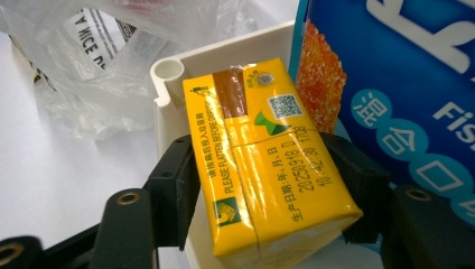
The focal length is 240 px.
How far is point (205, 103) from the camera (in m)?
0.086
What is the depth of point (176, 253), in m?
0.159
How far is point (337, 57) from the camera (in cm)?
10.2
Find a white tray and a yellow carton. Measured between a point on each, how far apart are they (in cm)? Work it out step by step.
White tray: pixel (266, 44), depth ≈ 16.1 cm
Yellow carton: pixel (281, 206), depth ≈ 6.6 cm
Gap across the image ≈ 8.0 cm
Depth gap = 16.1 − 6.6 = 9.5 cm
Total distance = √(gap across the image² + depth gap²) = √(8.0² + 9.5²) = 12.4 cm
